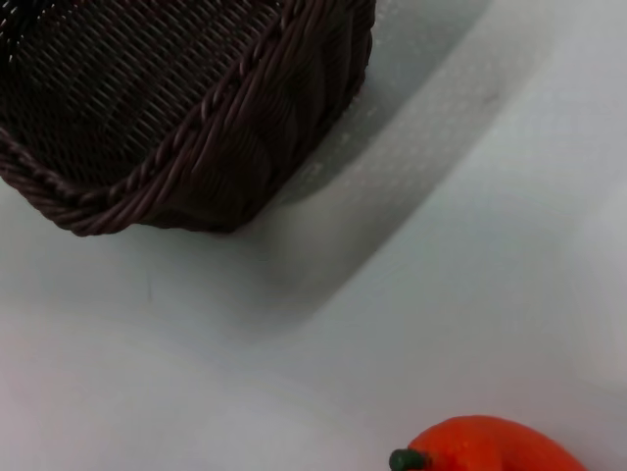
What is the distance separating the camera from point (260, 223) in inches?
15.33
